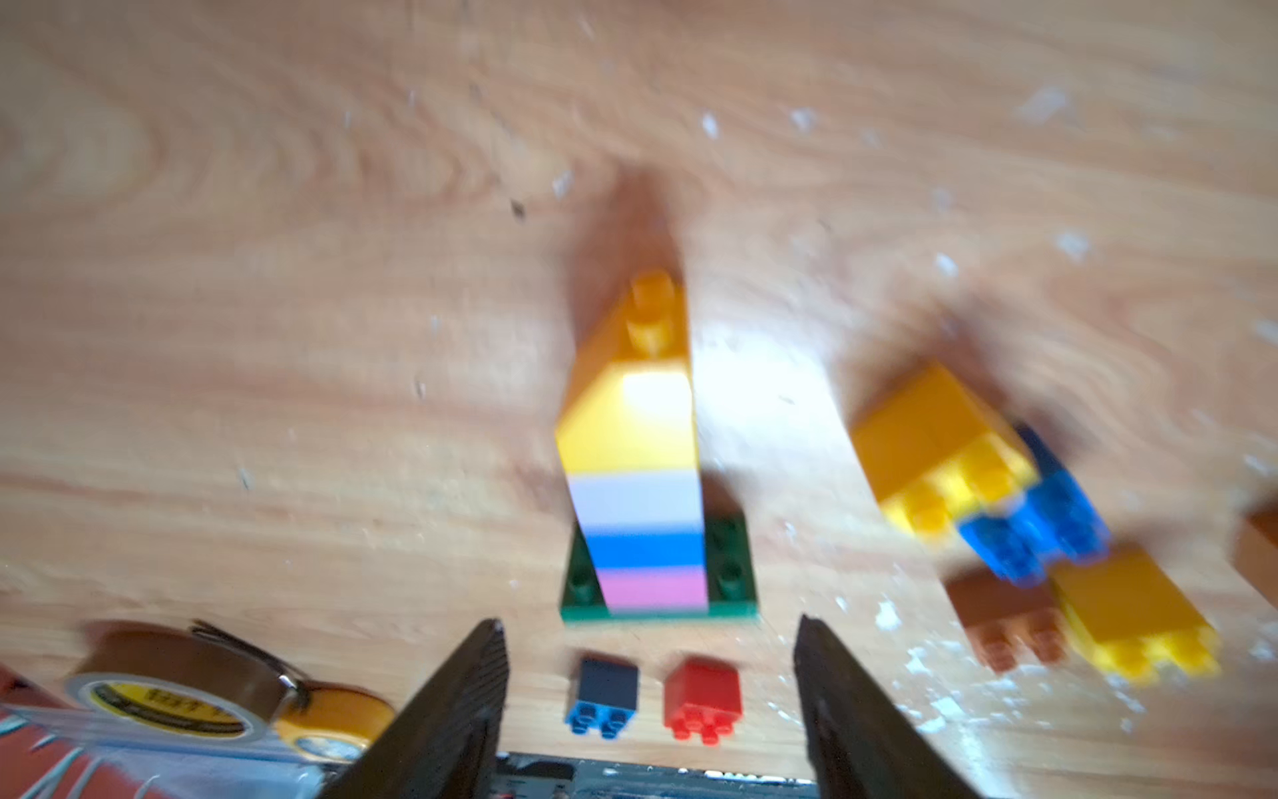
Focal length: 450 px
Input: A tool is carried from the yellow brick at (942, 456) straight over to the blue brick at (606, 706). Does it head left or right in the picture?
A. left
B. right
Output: A
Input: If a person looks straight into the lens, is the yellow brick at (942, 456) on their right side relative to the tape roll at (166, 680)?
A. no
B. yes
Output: A
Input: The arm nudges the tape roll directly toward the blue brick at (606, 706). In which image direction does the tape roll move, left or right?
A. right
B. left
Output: A
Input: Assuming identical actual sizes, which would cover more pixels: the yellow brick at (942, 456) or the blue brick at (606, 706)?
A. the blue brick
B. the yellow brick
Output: B
